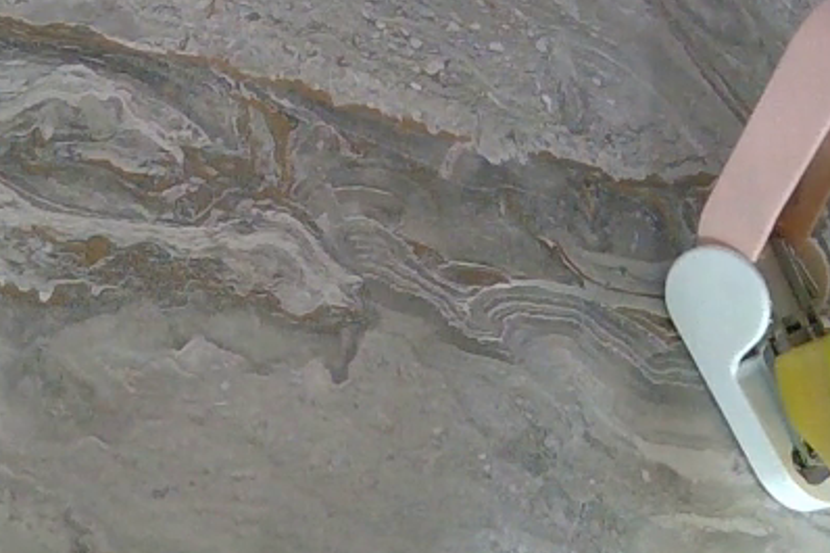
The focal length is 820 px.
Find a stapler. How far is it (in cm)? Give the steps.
Location: (745, 291)
Edges: (745, 454), (822, 2)
Size in the image = √((822 − 745)² + (454 − 2)²) = 459 px
Real size ≈ 9.8 cm
Distance = focal length × real size ÷ size in the image = 820 × 9.8 ÷ 459 = 17.5 cm
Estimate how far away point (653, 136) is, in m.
0.223
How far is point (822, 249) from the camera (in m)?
0.233
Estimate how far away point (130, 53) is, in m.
0.168
